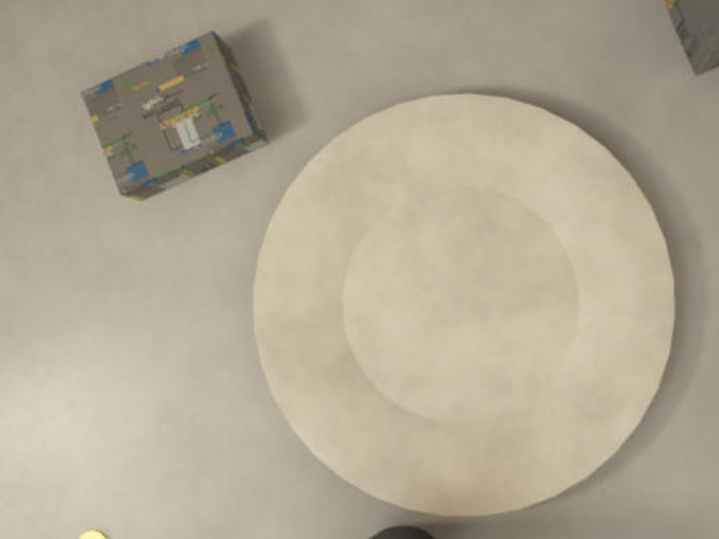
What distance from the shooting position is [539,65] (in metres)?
0.471

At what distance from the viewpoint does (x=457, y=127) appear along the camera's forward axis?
0.465 m

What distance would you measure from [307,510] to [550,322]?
0.178 meters

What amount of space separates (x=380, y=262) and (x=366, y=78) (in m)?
0.109

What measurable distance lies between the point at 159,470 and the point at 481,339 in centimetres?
20.7

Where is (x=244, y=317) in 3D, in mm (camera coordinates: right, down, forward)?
(-68, 29, 495)

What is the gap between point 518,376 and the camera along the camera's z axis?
1.500 ft

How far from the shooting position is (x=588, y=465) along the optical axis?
436 millimetres

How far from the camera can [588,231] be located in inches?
17.71

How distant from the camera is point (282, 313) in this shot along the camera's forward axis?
47.7 cm

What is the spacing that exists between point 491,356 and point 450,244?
68mm

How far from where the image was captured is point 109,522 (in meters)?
0.503

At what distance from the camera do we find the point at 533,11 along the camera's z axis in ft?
1.554

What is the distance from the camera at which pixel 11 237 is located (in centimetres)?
52.7

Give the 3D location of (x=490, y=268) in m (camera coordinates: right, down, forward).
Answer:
(0.074, -0.001, 0.464)

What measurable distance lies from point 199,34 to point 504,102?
191mm

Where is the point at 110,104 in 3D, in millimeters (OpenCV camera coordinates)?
(-142, -94, 490)
